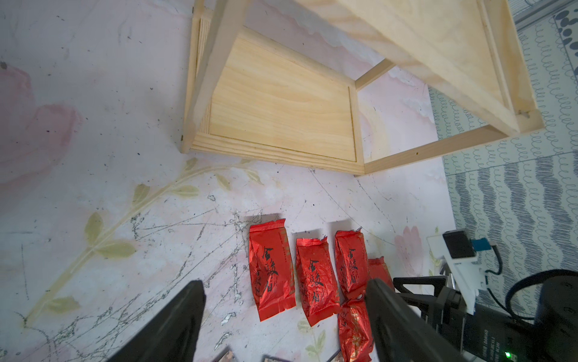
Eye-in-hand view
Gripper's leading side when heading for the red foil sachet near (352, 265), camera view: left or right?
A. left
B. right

B

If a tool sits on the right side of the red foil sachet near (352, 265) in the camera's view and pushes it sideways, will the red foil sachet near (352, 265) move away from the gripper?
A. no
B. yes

A

